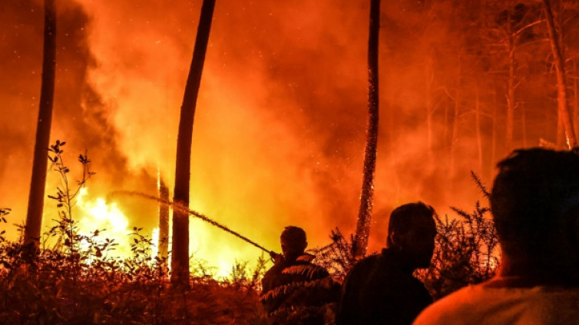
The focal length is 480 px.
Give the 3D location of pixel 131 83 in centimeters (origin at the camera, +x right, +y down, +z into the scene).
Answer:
(-682, -342, 2078)

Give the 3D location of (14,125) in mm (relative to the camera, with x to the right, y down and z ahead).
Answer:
(-13093, -1752, 22882)

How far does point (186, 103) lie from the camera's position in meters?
9.73

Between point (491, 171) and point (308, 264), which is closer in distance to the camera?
point (308, 264)

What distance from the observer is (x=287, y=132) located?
83.5 feet

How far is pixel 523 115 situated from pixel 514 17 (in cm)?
1390

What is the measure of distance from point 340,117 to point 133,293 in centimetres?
2393

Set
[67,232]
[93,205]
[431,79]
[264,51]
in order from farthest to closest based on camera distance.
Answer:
[431,79] > [264,51] > [93,205] > [67,232]

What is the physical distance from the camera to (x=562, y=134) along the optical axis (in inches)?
787

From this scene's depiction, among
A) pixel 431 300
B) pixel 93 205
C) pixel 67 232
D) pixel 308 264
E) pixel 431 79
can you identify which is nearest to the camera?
pixel 431 300

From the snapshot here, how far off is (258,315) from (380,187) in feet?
79.9

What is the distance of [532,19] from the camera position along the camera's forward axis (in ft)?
71.5

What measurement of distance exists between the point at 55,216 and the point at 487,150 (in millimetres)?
33758

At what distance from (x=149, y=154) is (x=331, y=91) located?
39.4 feet

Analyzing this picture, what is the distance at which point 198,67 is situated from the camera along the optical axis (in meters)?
9.86

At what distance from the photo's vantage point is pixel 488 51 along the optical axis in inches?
971

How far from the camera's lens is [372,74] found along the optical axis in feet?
35.4

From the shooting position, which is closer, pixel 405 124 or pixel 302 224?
pixel 302 224

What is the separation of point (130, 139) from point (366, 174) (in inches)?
565

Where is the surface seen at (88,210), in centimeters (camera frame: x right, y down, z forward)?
(-834, 198, 1995)

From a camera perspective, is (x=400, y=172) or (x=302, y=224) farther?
(x=400, y=172)

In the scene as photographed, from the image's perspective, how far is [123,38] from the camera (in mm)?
20434

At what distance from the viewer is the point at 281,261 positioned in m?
5.09
